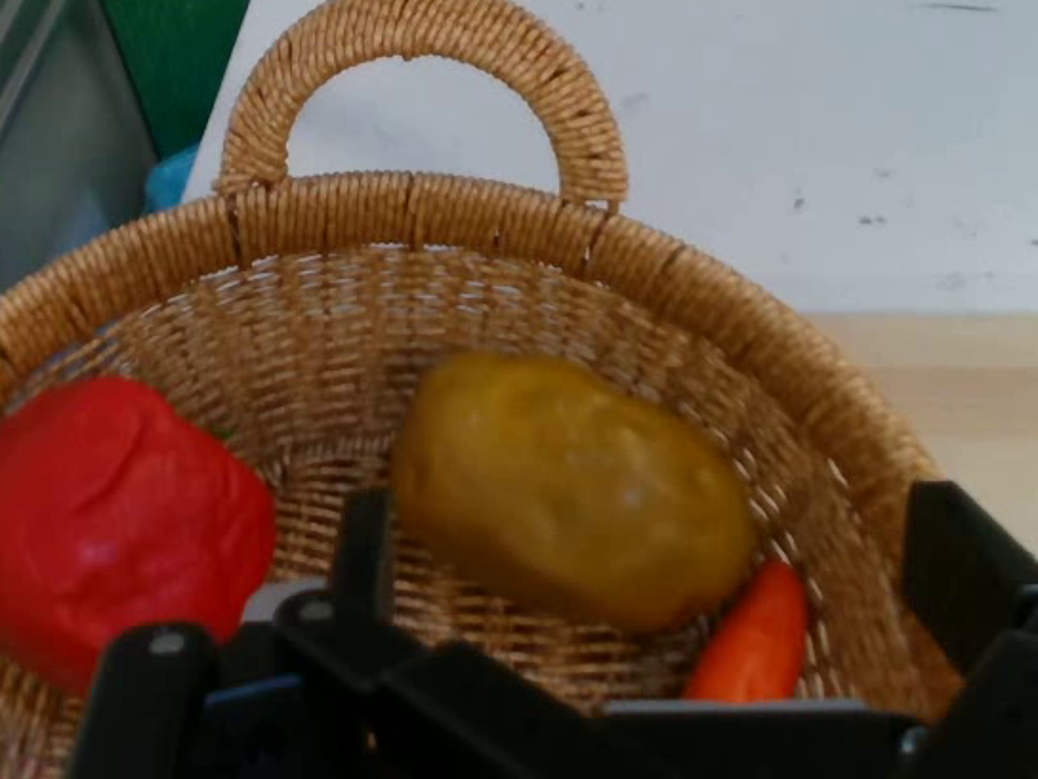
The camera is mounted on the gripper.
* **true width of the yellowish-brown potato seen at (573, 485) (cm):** 5.9
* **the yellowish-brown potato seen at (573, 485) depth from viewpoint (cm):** 27.1
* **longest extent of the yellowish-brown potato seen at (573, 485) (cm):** 8.9
